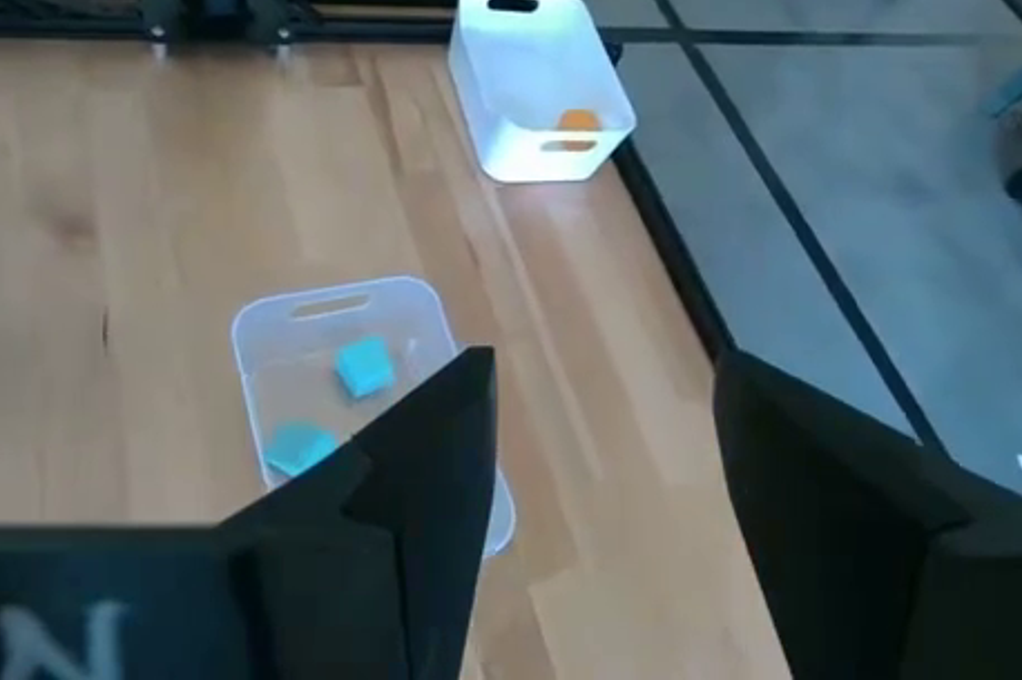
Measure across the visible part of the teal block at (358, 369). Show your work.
Actual span ≈ 3.8 cm
Edge pixels: (340, 378), (389, 356)
Span in pixels = √((389 - 340)² + (378 - 356)²) = 54 px
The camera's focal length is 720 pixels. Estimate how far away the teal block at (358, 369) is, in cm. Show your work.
Distance = focal length × actual span / span in pixels = 720 × 3.8 / 54 = 50.7 cm
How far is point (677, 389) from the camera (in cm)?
64.2
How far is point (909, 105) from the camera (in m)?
2.78
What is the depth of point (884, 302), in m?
2.12
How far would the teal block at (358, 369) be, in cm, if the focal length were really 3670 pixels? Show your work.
Distance = focal length × actual span / span in pixels = 3670 × 3.8 / 54 = 258.3 cm
